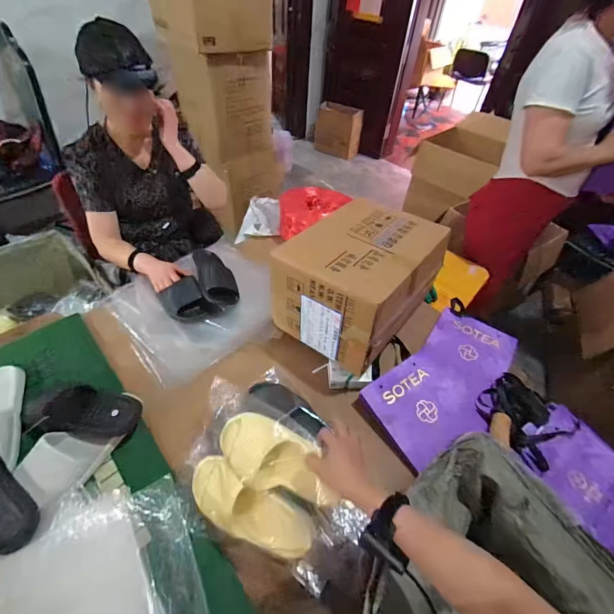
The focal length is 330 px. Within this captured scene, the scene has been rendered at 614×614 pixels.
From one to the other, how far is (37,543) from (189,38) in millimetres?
1687

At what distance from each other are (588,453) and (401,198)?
6.367 feet

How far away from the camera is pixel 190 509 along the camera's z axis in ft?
1.970

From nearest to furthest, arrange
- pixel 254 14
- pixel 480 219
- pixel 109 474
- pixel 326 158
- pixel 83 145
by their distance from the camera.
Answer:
pixel 109 474, pixel 83 145, pixel 480 219, pixel 254 14, pixel 326 158

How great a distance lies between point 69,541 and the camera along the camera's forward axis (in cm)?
54.6

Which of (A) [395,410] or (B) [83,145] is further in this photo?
(B) [83,145]

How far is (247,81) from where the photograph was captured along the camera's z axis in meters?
1.519

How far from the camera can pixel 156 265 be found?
0.966m

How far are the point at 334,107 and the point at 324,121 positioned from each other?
13.1cm

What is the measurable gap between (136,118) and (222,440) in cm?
87.0

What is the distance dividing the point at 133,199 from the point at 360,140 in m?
2.051

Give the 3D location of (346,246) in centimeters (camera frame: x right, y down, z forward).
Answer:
(8.7, -13.3, 72.5)

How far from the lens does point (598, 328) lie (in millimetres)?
1166

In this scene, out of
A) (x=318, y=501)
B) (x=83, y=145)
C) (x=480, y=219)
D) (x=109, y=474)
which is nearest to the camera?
(x=318, y=501)

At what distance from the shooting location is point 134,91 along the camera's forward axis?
2.713ft

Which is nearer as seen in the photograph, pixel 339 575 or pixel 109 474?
pixel 339 575

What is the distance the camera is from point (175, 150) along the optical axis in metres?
0.973

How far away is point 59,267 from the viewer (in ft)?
3.591

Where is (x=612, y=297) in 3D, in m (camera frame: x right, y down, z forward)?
(1.038, -0.034, 1.116)

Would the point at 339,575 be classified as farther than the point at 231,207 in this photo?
No

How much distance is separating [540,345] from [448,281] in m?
0.846

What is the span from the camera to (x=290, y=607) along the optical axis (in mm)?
546

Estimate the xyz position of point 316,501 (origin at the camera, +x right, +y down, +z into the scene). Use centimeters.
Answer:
(1.6, 32.5, 54.8)
